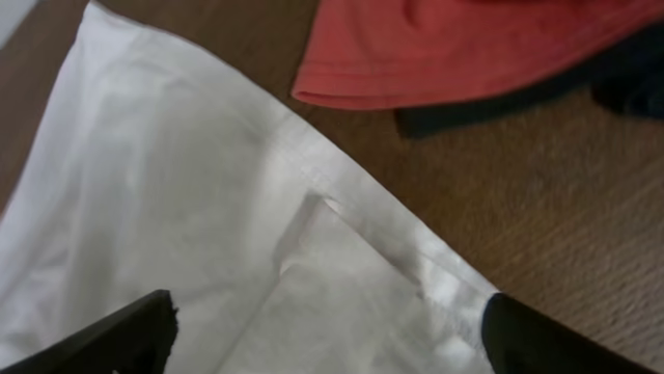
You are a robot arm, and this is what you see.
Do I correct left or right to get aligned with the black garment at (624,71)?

Right.

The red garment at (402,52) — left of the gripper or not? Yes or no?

No.

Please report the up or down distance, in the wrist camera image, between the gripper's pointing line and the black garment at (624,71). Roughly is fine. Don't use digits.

Up two inches.

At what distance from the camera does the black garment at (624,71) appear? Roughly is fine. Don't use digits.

Five inches.

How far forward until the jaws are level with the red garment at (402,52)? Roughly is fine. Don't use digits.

Three inches.

